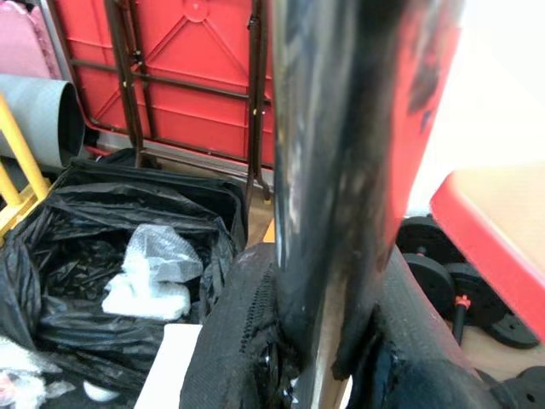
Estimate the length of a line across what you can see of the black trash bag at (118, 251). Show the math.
True size ≈ 43.3 cm
Endpoints: (59, 365), (155, 184)
Apparent size = √((155 - 59)² + (365 - 184)²) = 205 px
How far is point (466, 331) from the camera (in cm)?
100.0
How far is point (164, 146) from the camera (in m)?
1.190
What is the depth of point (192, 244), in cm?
79.7
